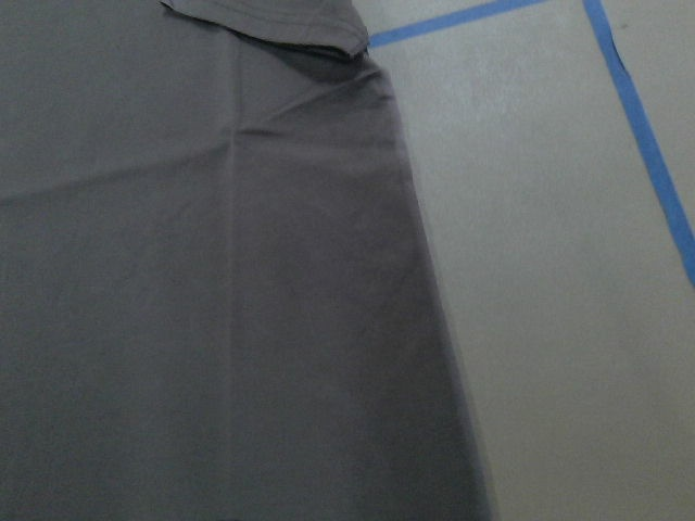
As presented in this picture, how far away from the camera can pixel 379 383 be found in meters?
0.257

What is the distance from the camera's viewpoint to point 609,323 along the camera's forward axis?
0.799 feet

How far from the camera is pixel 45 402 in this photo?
29.3cm

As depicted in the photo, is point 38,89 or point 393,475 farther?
point 38,89

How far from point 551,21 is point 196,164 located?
0.233 meters

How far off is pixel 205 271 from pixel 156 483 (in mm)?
117

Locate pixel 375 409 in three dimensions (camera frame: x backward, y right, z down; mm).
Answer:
(-254, 13, 76)

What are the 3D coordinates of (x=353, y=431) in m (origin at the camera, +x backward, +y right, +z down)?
(-0.253, 0.002, 0.087)

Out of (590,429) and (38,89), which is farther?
(38,89)

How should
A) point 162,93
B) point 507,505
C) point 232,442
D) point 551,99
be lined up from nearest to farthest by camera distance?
point 507,505 → point 232,442 → point 551,99 → point 162,93

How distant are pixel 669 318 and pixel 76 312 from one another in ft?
1.070

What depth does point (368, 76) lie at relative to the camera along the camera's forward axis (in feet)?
1.026

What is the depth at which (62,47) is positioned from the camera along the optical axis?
0.376 meters

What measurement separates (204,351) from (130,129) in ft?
0.539

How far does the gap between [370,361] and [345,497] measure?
6.6cm

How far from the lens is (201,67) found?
13.46 inches

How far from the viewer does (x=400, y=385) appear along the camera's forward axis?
25.5 centimetres

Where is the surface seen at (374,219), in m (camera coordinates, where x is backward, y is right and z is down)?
(-0.284, 0.014, -0.022)

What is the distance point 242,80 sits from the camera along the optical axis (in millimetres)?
331

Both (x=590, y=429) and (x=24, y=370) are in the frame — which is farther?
(x=24, y=370)

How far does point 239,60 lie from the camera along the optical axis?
33.7cm

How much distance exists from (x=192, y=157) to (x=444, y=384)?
20.7cm

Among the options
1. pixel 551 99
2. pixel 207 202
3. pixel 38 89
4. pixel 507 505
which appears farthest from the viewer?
pixel 38 89
